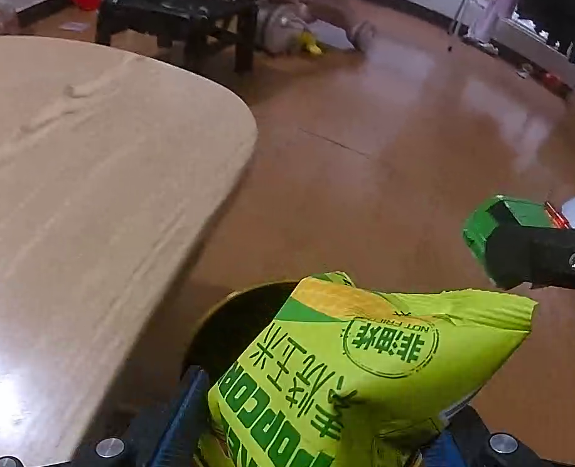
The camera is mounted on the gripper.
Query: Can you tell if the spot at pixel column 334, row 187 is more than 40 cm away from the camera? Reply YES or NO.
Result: YES
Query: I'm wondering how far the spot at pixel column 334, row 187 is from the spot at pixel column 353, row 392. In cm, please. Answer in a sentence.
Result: The estimated distance from the spot at pixel column 334, row 187 to the spot at pixel column 353, row 392 is 86.3 cm.
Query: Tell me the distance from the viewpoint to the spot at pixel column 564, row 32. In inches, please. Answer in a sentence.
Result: From the lens, the spot at pixel column 564, row 32 is about 65.4 in away.
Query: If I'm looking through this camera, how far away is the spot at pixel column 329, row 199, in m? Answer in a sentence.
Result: The spot at pixel column 329, row 199 has a depth from the camera of 0.885 m.
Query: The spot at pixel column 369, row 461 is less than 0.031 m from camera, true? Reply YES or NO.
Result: NO
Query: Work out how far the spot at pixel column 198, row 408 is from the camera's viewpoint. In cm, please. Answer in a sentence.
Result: The camera is separated from the spot at pixel column 198, row 408 by 9.7 cm.
